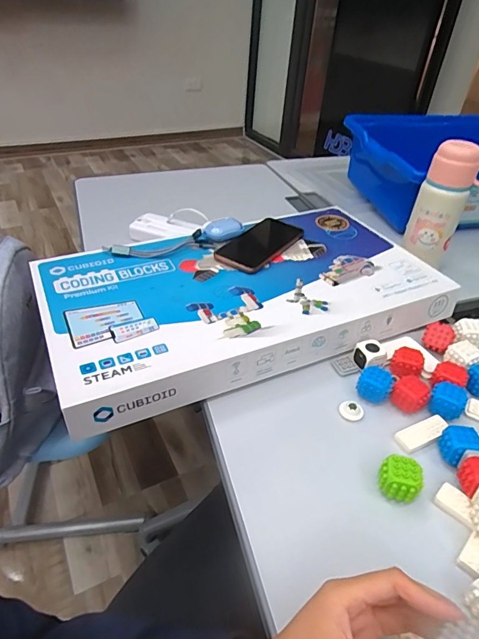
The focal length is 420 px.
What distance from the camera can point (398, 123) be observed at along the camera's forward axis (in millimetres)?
1014

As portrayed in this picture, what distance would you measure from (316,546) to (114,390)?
0.249m

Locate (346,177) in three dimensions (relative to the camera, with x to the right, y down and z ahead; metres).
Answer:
(0.259, -0.342, 1.035)

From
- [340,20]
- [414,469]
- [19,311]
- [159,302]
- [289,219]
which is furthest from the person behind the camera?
[340,20]

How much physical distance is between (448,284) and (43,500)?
1009 millimetres

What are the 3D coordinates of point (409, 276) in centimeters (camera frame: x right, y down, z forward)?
(25.2, -6.3, 63.3)

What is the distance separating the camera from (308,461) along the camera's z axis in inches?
17.74

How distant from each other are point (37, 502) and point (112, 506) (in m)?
0.183

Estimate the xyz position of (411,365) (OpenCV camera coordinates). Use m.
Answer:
(0.211, 0.057, 0.521)

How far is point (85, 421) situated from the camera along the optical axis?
429 mm

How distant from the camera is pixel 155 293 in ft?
1.872

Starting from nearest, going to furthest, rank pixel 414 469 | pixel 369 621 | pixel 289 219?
pixel 369 621
pixel 414 469
pixel 289 219

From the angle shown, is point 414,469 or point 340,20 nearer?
point 414,469

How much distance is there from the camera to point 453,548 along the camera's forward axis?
382 mm

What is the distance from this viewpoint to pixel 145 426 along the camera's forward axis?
129.6 centimetres

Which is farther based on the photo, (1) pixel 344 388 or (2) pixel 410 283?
(2) pixel 410 283

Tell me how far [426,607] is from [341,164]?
1035 mm

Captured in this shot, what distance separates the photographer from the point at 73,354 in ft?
1.530

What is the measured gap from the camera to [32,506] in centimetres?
101.0

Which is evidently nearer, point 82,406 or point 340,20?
point 82,406

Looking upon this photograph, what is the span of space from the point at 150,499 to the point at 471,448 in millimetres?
851

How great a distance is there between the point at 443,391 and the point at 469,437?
6.6 cm

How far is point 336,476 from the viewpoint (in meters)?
0.439
